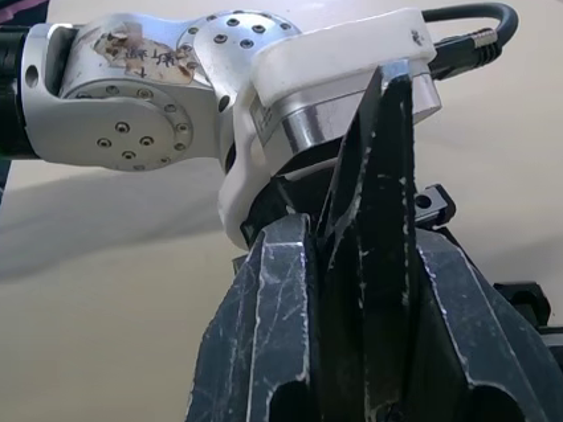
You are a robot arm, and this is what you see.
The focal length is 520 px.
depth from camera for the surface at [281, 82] approximately 4.9 in
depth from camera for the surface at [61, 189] approximately 11.5 in
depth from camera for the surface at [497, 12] approximately 6.7 in
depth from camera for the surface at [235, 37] approximately 8.1 in
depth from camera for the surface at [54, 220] approximately 10.8 in
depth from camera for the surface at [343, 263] approximately 2.9 in
